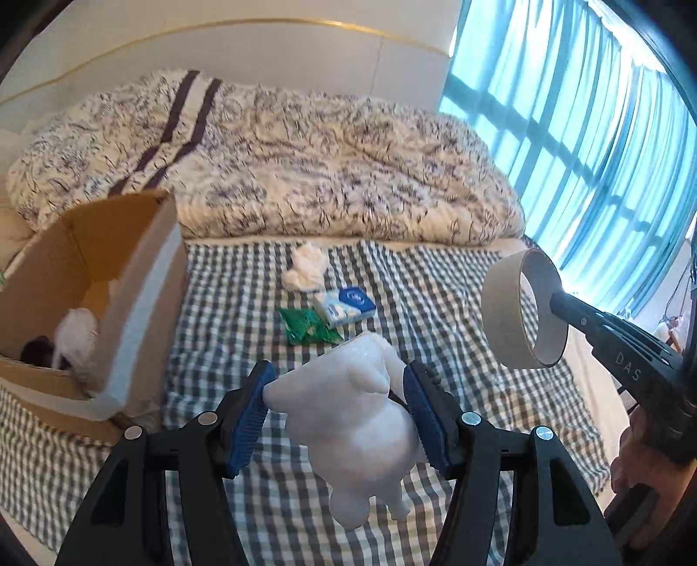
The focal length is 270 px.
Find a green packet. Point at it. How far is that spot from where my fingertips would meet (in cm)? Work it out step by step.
Where the fingertips would meet: pixel (337, 368), depth ≈ 13.1 cm
Green packet: pixel (307, 327), depth ≈ 30.7 cm
Ahead = object depth − fingertip depth = 30.7 − 13.1 = 17.6 cm
Right of the fingertips ≈ -3.4 cm
Down from the fingertips ≈ -0.2 cm
Distance = √(ahead² + right² + down²) = √(17.6² + (-3.4)² + (-0.2)²) = 17.9 cm
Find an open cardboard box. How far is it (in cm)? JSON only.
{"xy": [144, 279], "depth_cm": 19.8}
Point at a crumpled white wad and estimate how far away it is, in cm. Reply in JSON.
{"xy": [307, 268], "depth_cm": 36.8}
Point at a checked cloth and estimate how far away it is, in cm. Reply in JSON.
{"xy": [436, 305], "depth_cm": 40.4}
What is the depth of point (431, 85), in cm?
86.6
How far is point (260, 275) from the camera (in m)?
0.391
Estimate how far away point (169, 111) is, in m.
0.492
